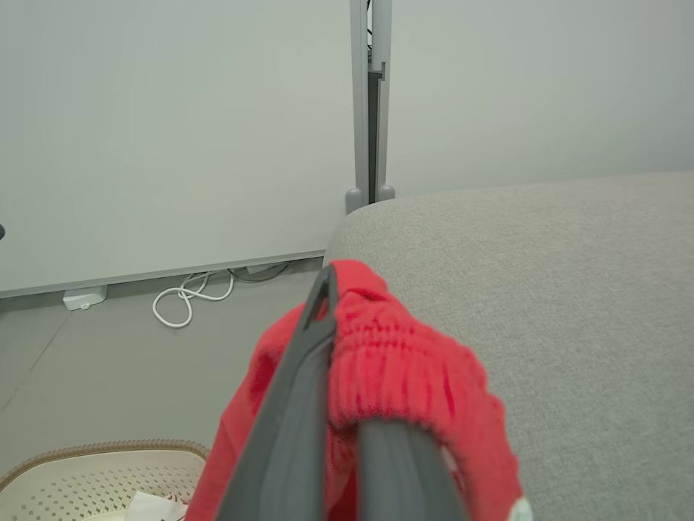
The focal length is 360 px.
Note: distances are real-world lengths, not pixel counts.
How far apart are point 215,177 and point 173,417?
1.565ft

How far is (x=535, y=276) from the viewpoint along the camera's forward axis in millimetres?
336

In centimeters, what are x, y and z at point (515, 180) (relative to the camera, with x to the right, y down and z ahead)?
(40.9, -19.5, 85.6)

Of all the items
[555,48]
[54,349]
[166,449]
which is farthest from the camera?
[54,349]

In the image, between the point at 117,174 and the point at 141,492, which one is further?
the point at 117,174

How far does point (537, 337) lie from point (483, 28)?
628mm

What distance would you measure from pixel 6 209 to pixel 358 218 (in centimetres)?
76.9

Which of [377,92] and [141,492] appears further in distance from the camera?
[377,92]

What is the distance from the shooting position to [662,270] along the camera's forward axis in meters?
0.329

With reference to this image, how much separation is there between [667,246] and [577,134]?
0.559m

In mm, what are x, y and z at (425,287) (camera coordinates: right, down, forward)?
(76, 26, 346)

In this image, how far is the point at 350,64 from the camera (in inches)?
26.12

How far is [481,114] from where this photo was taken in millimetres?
748

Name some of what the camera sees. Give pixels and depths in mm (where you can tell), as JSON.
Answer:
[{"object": "red garment", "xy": [391, 354]}, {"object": "sofa", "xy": [608, 289], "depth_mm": 315}]

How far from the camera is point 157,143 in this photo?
0.689 metres

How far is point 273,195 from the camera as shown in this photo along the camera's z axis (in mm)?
792

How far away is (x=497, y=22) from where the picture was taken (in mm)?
646

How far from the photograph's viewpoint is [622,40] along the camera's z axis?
68.8 centimetres
